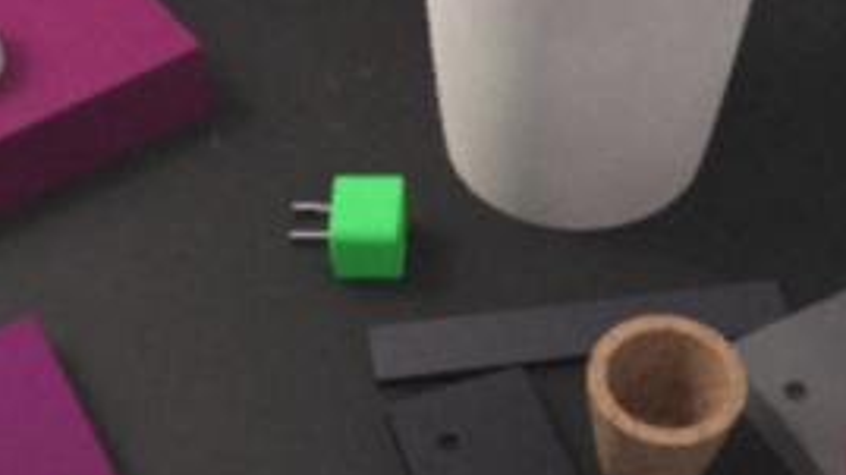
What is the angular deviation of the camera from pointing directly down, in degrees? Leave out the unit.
42
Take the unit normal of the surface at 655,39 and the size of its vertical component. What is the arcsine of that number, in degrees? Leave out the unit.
2
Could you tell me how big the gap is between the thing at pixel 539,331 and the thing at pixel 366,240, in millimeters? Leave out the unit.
21
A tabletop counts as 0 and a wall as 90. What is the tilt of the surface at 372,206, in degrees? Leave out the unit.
0
